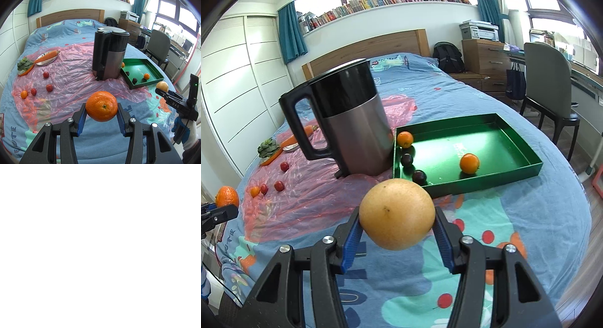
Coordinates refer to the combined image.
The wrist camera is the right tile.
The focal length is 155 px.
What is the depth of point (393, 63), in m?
1.152
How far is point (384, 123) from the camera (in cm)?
30.7
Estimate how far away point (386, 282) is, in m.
0.172
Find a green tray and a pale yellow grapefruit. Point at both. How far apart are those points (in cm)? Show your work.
Green tray: at (515, 174), depth ≈ 21.6 cm
Pale yellow grapefruit: at (397, 216), depth ≈ 8.5 cm
Difference in the image plane ≈ 20.9 cm
Depth difference = 21.6 - 8.5 = 13.1 cm
Straight-line distance = sqrt(difference in the image plane^2 + depth difference^2) = sqrt(20.9^2 + 13.1^2) = 24.7 cm
